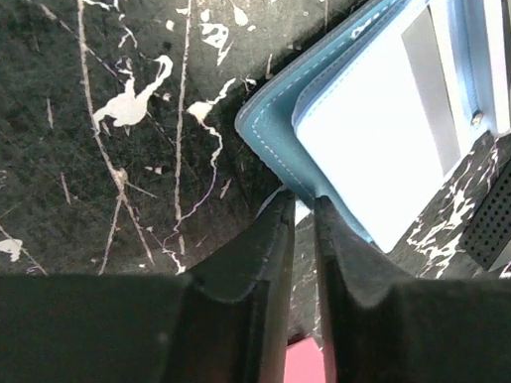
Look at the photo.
<question>you're the gripper. is the open teal-blue fold-over card holder located at column 264, row 120 less than 3 inches from your fingertips?
A. No
B. Yes</question>
<answer>B</answer>
